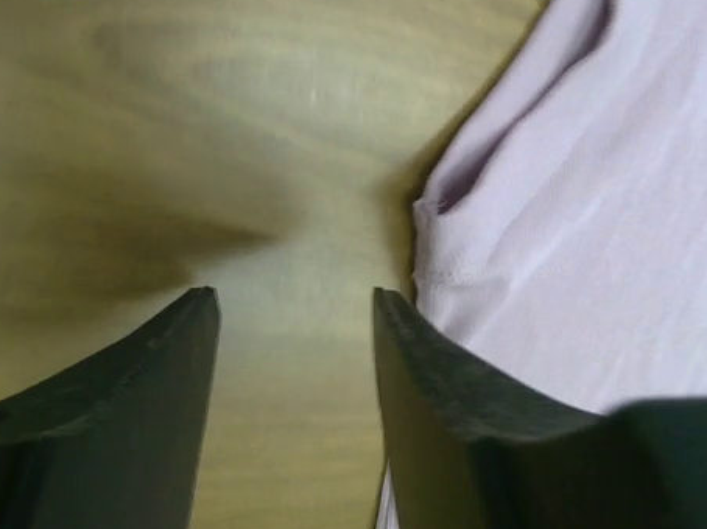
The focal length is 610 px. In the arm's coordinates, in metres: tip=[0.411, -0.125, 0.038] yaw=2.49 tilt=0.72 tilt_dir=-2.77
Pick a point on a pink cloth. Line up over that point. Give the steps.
Pink cloth: pixel (615, 213)
Spot straight below the gripper: (262, 272)
Error right in the image ≈ 0.131 m
Error up in the image ≈ 0.003 m
Image right, in the arm's axes = (cos(yaw), sin(yaw)) = (cos(2.49), sin(2.49)) = (-0.795, 0.606)
Image up, in the arm's axes = (-sin(yaw), cos(yaw)) = (-0.606, -0.795)
Move = error right × image right + error up × image up = 0.131 × (-0.795, 0.606) + 0.003 × (-0.606, -0.795) = (-0.106, 0.077) m
New position = tip + move = (0.411, -0.125) + (-0.106, 0.077) = (0.305, -0.048) m
Distance to move = √((-0.106)² + 0.077²) = 0.131 m
Lined up before the move (within 0.02 m)? 0.131 ≥ 0.02, so no
